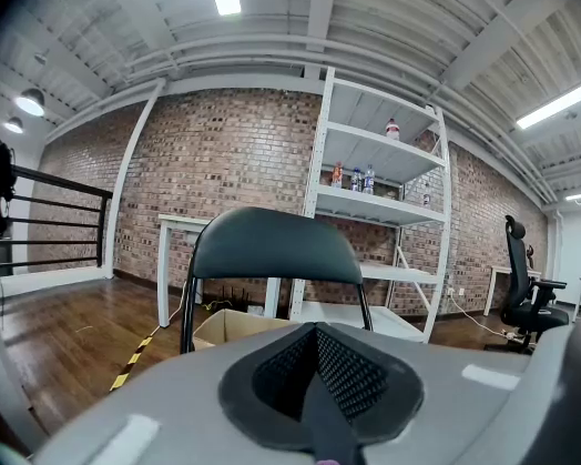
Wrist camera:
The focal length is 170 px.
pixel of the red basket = not in frame
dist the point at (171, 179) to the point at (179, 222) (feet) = 3.3
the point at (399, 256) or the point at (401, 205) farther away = point at (399, 256)
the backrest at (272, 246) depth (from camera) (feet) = 1.3
